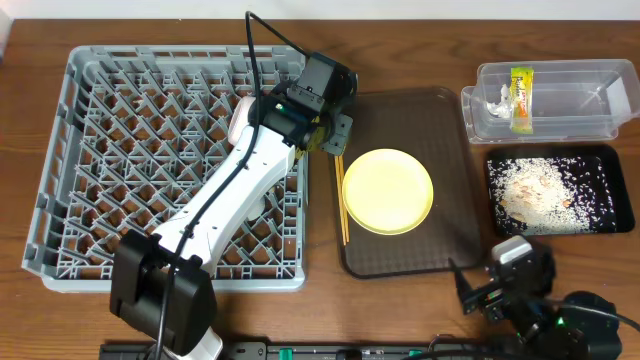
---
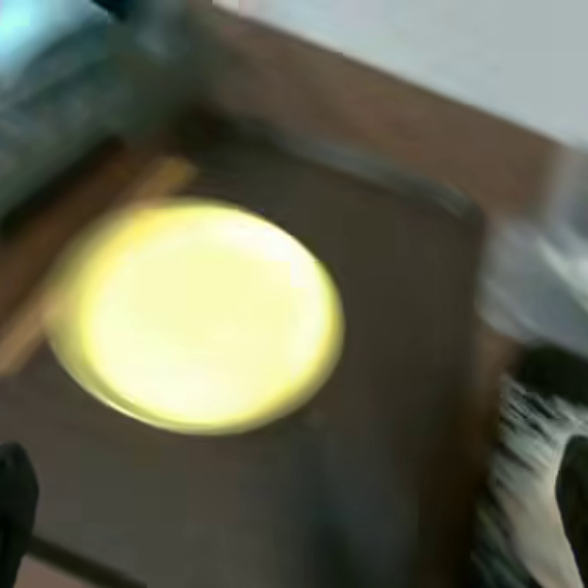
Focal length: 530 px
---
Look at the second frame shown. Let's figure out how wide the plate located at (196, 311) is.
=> Around 8.2 inches
